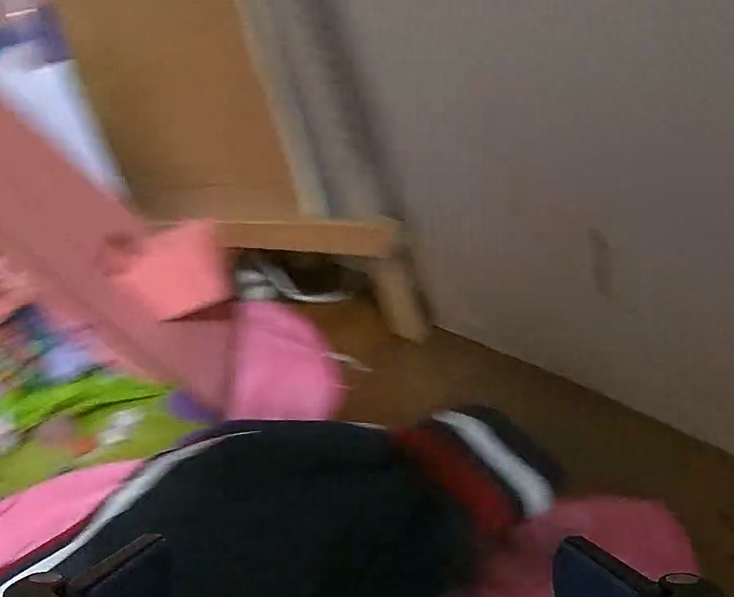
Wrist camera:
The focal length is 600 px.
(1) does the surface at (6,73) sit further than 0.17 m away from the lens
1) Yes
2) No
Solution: 1)
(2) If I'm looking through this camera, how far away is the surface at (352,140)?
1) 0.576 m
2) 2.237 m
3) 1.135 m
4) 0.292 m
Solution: 4)
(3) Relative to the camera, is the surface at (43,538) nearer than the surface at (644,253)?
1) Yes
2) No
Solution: 2)
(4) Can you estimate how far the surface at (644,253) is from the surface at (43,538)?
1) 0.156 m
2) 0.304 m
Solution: 2)
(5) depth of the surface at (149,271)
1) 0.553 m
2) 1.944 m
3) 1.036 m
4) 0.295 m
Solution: 4)
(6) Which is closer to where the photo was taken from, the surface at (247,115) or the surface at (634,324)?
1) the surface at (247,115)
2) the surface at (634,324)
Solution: 2)
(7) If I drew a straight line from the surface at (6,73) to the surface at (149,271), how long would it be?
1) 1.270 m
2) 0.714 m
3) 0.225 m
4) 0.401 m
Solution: 3)
